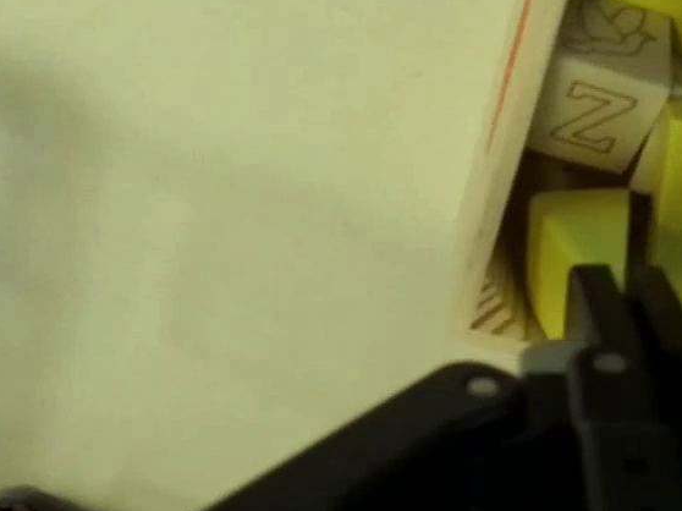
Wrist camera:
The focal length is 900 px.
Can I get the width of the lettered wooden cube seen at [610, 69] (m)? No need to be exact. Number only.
0.03
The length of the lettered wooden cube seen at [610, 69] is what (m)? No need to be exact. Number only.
0.04
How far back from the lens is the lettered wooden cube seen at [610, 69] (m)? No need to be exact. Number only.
0.19
